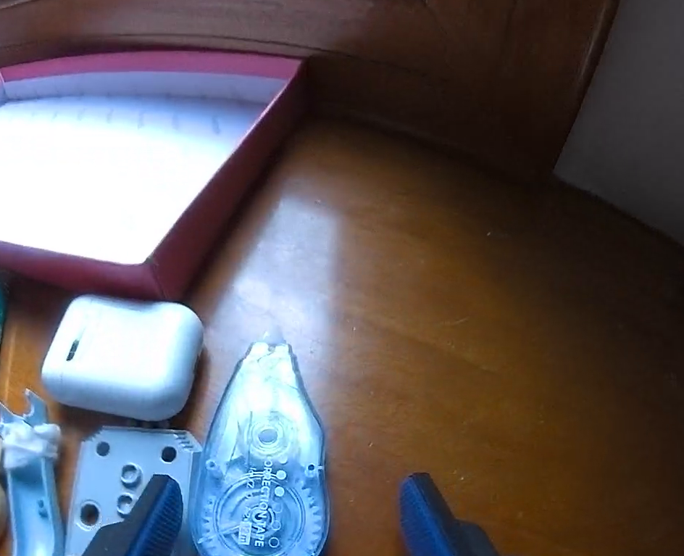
Say how far pixel (539, 505) is from pixel (62, 137). [centimeters] roughly 32.0 centimeters
Give me the depth of pixel (539, 505). [centimeters] Somewhere near 12.8 centimeters.
Depth to pixel (453, 425), please. [centimeters] 14.5 centimeters.
From this vantage point, how far off is pixel (62, 137)? [centimeters] I'd say 23.8 centimeters.
Which is further into the scene, pixel (324, 94) or pixel (363, 278)? Pixel (324, 94) sits farther back.
From the camera, how far is pixel (45, 315)? [centimeters] It's about 15.6 centimeters away.
